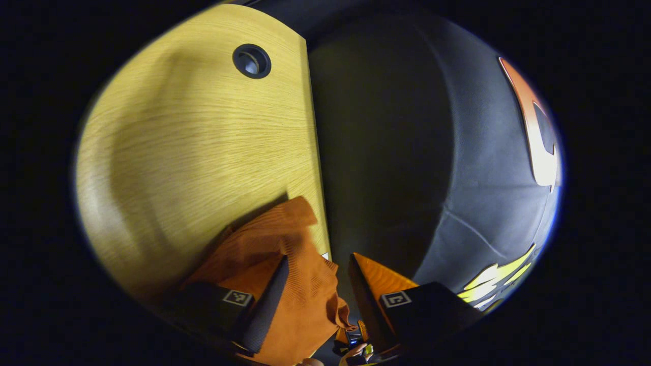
In this photo, of pixel [277, 287] and the orange ribbed garment at [277, 239], the more distant one is the orange ribbed garment at [277, 239].
The distance of pixel [189, 235] from the orange ribbed garment at [277, 239] is about 73 mm.
In this image, the depth of pixel [263, 254] is roughly 116 mm.
Of pixel [258, 241] and pixel [189, 235], nearest the camera position is pixel [189, 235].
Looking at pixel [240, 224] and pixel [270, 278], the one further back is pixel [240, 224].
